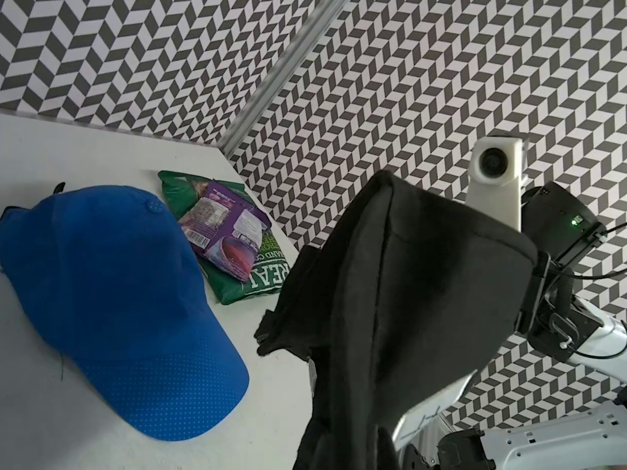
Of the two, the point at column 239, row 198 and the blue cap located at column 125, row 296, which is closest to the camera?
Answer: the blue cap located at column 125, row 296
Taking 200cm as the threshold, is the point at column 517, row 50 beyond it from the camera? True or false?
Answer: false
